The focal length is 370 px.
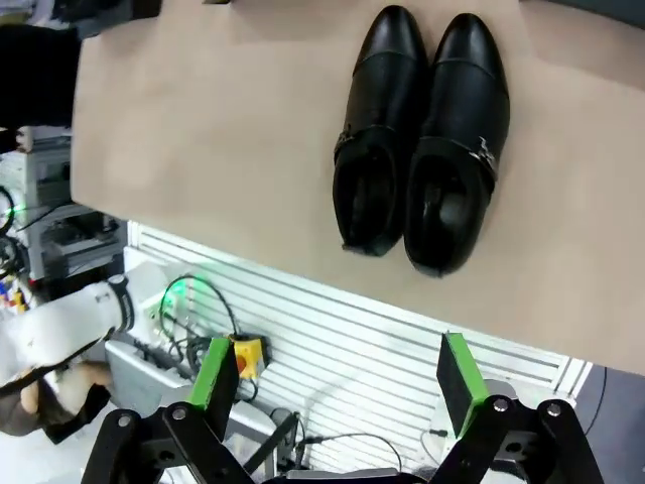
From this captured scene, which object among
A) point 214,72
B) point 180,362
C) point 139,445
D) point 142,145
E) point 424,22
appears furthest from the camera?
point 180,362

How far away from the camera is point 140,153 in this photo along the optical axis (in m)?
0.590

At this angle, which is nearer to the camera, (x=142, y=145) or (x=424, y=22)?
(x=424, y=22)

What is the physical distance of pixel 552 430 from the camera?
3.71 inches

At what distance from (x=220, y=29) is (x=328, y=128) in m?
0.244

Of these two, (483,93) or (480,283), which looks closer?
(483,93)

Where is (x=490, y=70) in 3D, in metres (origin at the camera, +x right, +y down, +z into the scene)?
(0.163, -0.175, 0.301)

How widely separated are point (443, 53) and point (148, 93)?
0.497 m

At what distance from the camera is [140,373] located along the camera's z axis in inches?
35.64

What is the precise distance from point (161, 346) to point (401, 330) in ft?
1.992

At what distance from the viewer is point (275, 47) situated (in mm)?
434

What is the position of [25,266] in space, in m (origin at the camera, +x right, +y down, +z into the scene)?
(-1.483, 0.086, 1.387)

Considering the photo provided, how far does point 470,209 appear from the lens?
30.1cm

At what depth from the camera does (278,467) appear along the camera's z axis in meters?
0.745

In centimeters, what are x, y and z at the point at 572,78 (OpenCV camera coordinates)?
(26.5, -18.1, 29.2)

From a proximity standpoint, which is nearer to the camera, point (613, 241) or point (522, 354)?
point (613, 241)

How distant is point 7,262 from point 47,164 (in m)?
0.557

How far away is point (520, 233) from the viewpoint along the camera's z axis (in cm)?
35.9

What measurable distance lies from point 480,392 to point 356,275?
0.339 m

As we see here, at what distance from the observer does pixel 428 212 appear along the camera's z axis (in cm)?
31.1

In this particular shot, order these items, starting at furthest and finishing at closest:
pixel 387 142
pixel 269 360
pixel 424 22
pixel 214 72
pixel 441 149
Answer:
1. pixel 269 360
2. pixel 214 72
3. pixel 424 22
4. pixel 387 142
5. pixel 441 149

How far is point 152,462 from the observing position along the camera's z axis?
0.107 m

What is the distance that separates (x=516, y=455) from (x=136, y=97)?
715mm
